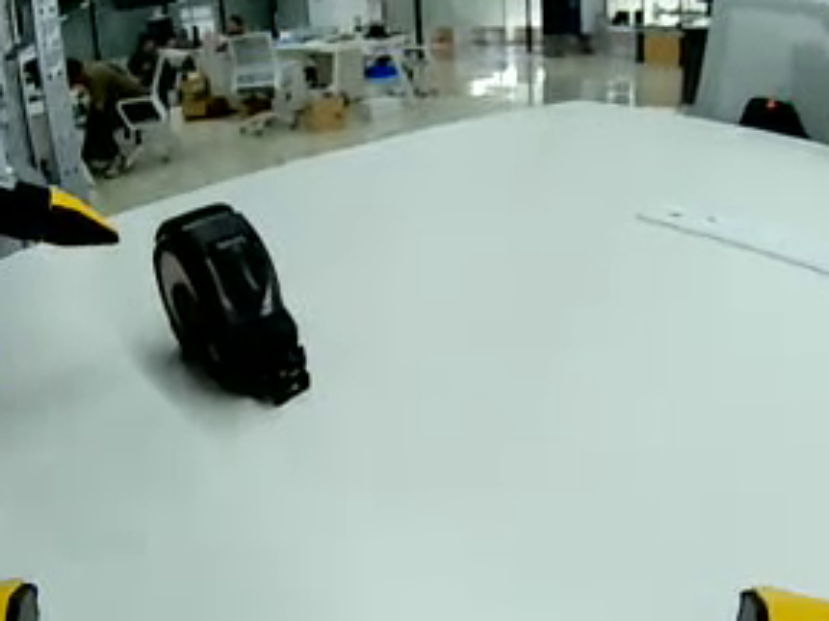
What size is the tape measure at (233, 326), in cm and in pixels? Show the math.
Physical size ≈ 9.7 cm
Edges: (192, 213), (257, 392)
Size in the image = √((257 - 192)² + (392 - 213)²) = 190 px
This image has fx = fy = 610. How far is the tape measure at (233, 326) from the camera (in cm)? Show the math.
Distance = focal length · physical size / size in the image = 610 · 9.7 / 190 = 31.1 cm
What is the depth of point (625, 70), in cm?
522.9
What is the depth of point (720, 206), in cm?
52.4
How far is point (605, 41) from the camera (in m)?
5.338
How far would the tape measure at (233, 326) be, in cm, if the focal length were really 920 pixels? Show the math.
Distance = focal length · physical size / size in the image = 920 · 9.7 / 190 = 47.0 cm
